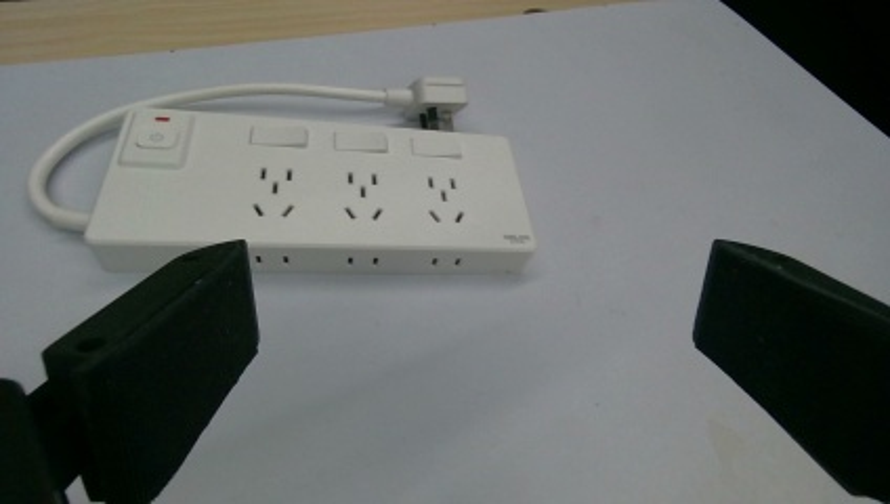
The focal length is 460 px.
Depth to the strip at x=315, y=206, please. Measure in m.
It's about 0.227 meters away.
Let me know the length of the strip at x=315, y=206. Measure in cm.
Maybe 25.0 centimeters.
